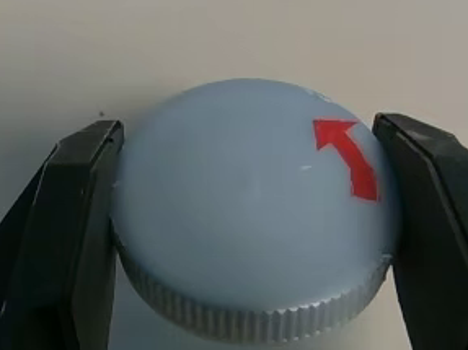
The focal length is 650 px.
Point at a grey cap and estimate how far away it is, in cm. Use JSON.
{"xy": [256, 209], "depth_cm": 10.3}
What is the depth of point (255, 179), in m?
0.106
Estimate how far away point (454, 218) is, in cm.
8.9
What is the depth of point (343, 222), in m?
0.102
